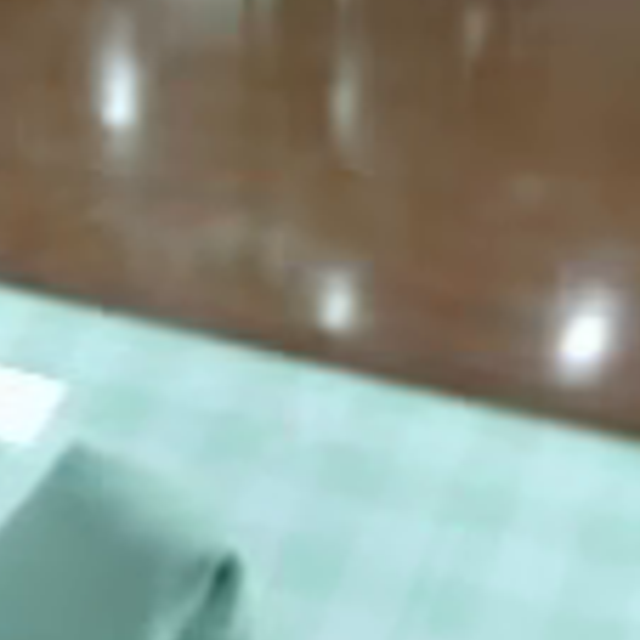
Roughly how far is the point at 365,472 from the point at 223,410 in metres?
0.10

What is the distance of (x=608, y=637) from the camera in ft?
2.35

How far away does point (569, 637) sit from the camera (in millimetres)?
715

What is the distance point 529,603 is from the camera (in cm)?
72.8

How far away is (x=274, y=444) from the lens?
31.11 inches

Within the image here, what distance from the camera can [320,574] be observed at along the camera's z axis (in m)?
0.73

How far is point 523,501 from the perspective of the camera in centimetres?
77.5

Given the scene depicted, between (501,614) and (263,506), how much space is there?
0.15m

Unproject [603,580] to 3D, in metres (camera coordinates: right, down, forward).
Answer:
(0.156, 0.145, 0.742)

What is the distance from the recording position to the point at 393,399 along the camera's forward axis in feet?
2.68

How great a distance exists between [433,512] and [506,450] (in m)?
0.06

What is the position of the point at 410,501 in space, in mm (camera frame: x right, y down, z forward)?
(53, 106, 769)

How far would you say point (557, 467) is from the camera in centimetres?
79.3

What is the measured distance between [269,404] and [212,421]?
0.122ft

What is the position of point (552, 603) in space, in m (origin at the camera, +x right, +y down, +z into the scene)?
(0.128, 0.156, 0.729)

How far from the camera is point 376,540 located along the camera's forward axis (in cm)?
74.9
